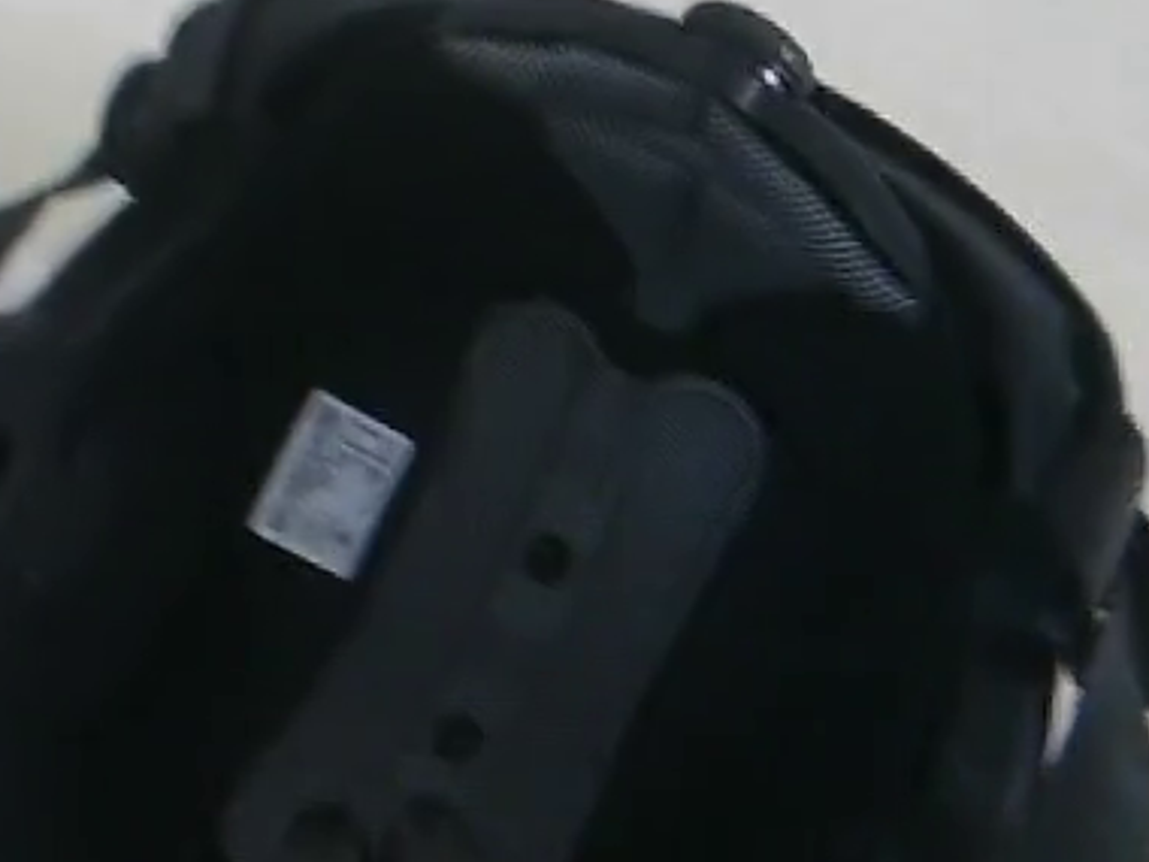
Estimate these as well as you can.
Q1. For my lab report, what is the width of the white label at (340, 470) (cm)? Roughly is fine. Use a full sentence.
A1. The white label at (340, 470) measures 3 centimetres across.

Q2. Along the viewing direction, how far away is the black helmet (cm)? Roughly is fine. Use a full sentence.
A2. From where the picture was taken, the black helmet is about 38 centimetres away.

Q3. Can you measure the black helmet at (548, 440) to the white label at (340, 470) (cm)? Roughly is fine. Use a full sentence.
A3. The direct distance between the black helmet at (548, 440) and the white label at (340, 470) works out to 5 centimetres.

